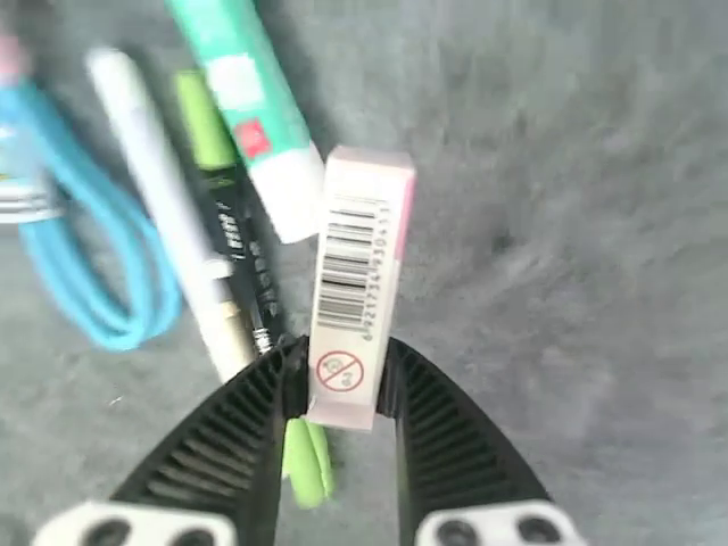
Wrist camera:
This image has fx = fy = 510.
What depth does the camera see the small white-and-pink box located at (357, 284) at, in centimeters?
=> The small white-and-pink box located at (357, 284) sits 10.5 cm from the camera.
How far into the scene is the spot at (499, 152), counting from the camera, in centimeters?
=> Looking through the camera, the spot at (499, 152) is about 15.3 cm away.
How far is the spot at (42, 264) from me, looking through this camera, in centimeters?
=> The camera is separated from the spot at (42, 264) by 16.4 cm.
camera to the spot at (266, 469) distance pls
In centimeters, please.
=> The spot at (266, 469) has a depth from the camera of 8.8 cm.
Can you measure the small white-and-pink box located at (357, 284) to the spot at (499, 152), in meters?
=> Measured point to point, the small white-and-pink box located at (357, 284) and the spot at (499, 152) are 0.073 m apart.
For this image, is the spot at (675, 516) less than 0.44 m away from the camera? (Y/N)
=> Y.
